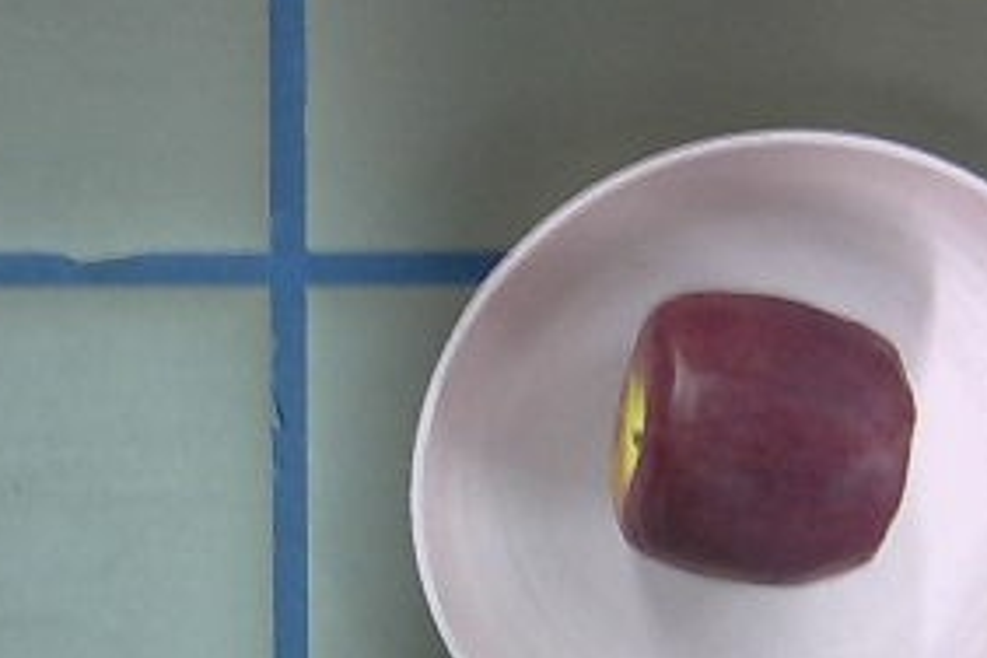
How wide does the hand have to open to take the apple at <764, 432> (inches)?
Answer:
2.8 in, roughly.
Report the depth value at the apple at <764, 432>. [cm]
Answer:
It's roughly 38.8 cm from the lens.
